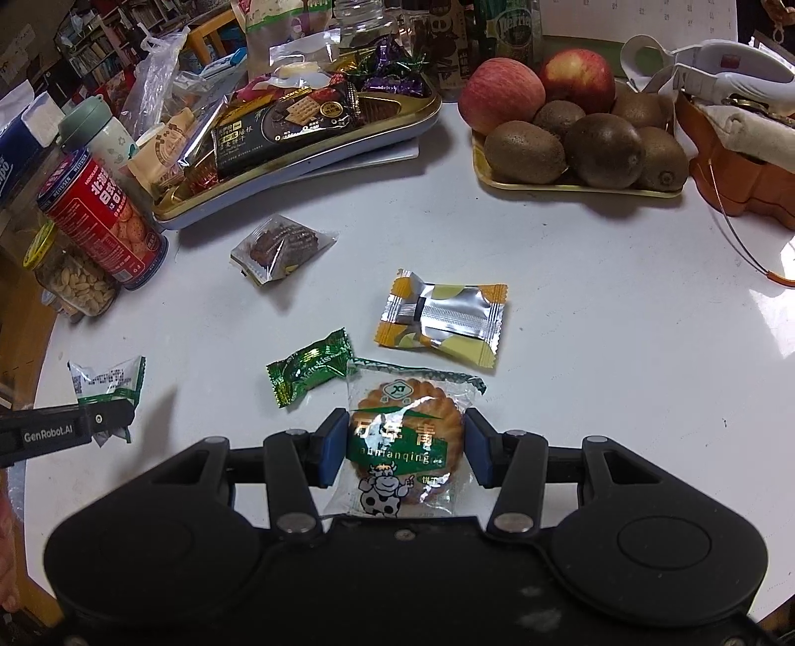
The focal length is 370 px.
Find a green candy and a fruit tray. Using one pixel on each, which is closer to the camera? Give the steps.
Green candy: pixel (318, 362), depth ≈ 22.8 cm
Fruit tray: pixel (484, 173), depth ≈ 28.1 cm
Comparison: 22.8 < 28.1
Closer: green candy
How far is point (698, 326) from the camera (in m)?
0.20
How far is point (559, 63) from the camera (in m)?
0.25
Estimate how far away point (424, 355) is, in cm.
23.2
